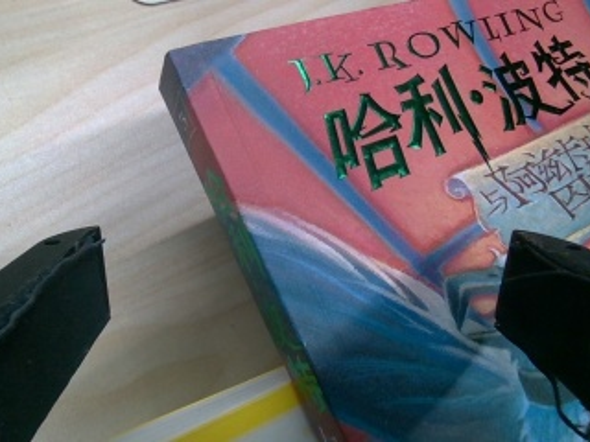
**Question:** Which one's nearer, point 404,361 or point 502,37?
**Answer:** point 404,361

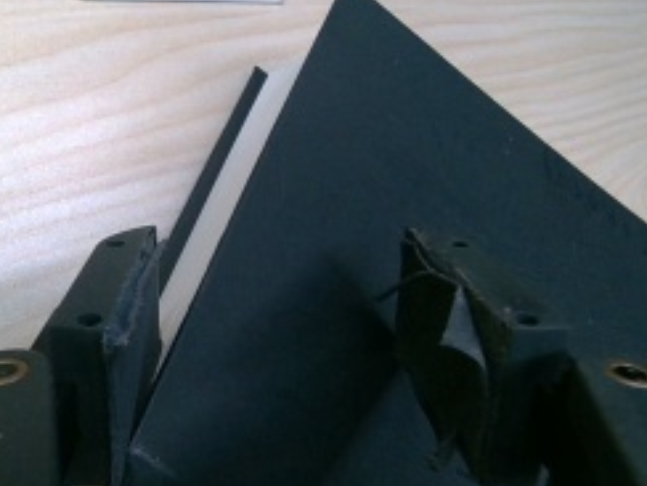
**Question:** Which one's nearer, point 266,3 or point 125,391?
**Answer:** point 125,391

